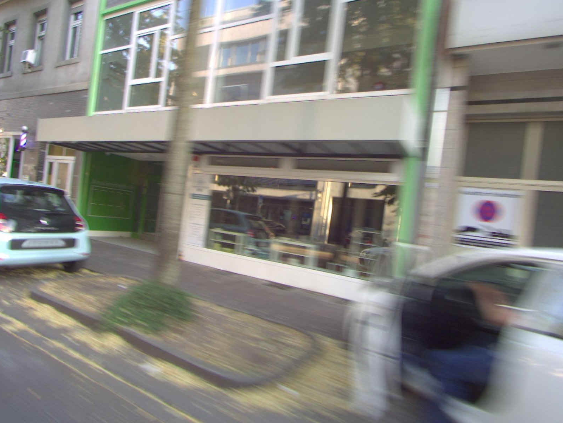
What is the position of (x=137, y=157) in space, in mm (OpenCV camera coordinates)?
(-4773, -1708, 11344)

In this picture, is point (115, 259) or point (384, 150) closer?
point (384, 150)

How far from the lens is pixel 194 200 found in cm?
845

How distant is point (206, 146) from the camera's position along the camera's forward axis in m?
7.17

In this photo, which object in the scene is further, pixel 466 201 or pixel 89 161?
pixel 89 161

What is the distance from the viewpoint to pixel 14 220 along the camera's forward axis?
16.6ft

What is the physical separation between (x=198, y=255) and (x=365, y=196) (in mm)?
6119

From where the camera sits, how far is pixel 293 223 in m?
13.0

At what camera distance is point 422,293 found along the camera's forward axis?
305cm

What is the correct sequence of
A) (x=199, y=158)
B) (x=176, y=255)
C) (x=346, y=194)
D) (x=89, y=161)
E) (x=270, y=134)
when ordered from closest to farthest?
(x=176, y=255) → (x=270, y=134) → (x=199, y=158) → (x=89, y=161) → (x=346, y=194)

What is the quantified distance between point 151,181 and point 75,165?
2341 mm

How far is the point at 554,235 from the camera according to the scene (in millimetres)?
5997

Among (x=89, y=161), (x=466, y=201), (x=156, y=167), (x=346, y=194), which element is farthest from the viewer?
(x=346, y=194)

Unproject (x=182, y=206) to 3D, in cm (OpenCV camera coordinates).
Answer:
(-123, -6, 426)

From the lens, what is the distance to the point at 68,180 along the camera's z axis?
11.5 metres

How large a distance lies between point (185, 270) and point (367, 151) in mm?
4379

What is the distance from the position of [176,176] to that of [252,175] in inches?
140

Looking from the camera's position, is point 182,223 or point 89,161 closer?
point 182,223

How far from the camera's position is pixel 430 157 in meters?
5.98

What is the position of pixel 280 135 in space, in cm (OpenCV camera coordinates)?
(-1, -121, 579)

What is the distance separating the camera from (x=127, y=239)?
37.7ft

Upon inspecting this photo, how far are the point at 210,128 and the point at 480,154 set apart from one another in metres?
5.04

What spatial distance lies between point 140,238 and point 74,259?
6309 millimetres
